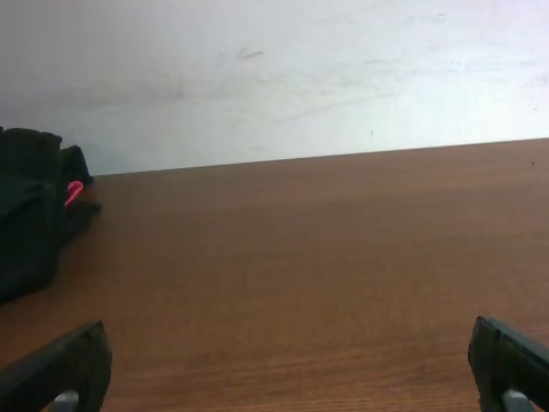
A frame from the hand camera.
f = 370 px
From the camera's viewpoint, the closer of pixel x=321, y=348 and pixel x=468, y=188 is pixel x=321, y=348.
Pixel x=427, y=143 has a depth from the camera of sixty-one centimetres.
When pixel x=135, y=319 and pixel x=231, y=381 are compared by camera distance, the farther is pixel x=135, y=319.
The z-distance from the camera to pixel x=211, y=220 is forty-eight centimetres.
